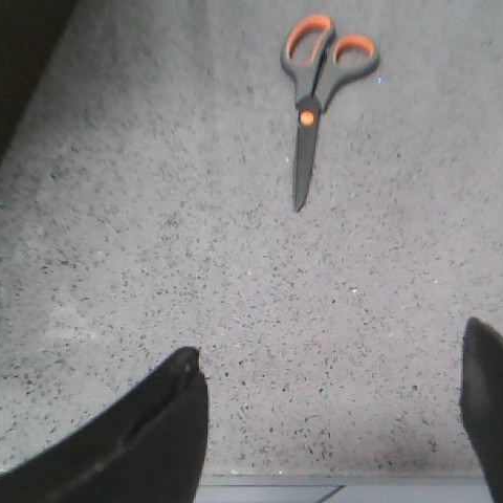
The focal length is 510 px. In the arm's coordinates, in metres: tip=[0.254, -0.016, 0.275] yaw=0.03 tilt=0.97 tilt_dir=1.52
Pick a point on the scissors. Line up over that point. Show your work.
Scissors: at (320, 75)
Where the gripper would land: (302, 500)
Gap right in the image: about 0.008 m
Gap up in the image: about 0.299 m
Image right, in the arm's axes = (cos(yaw), sin(yaw)) = (cos(0.03), sin(0.03)) = (1.000, 0.030)
Image up, in the arm's axes = (-sin(yaw), cos(yaw)) = (-0.030, 1.000)
Move = gap right * image right + gap up * image up = 0.008 * (1.000, 0.030) + 0.299 * (-0.030, 1.000) = (-0.001, 0.299) m
Goal = tip + move = (0.254, -0.016) + (-0.001, 0.299) = (0.253, 0.283) m
Length of the move = sqrt((-0.001)^2 + 0.299^2) = 0.299 m
Lined up before moving (within 0.02 m)? 0.299 >= 0.02, so no
